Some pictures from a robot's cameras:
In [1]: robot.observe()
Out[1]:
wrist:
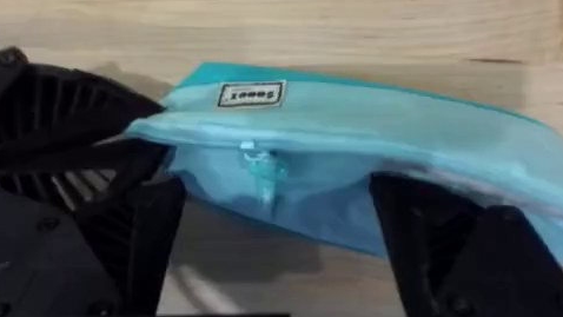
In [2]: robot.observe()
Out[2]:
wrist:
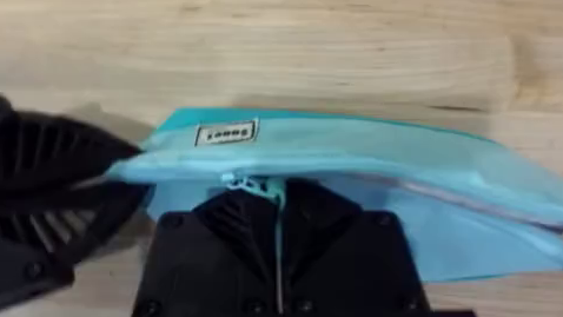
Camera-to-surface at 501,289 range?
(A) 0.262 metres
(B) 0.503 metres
A
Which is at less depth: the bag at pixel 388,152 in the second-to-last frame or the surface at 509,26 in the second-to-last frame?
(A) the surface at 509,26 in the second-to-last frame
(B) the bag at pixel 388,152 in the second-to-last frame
B
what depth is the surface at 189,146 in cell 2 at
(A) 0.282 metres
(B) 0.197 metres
B
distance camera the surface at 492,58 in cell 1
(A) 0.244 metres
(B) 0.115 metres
A
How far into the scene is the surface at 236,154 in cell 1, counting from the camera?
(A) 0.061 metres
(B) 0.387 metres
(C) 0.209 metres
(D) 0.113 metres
C
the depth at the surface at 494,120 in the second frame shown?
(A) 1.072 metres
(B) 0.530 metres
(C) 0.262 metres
C
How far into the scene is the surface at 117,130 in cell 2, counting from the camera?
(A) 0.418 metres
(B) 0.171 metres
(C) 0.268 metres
C
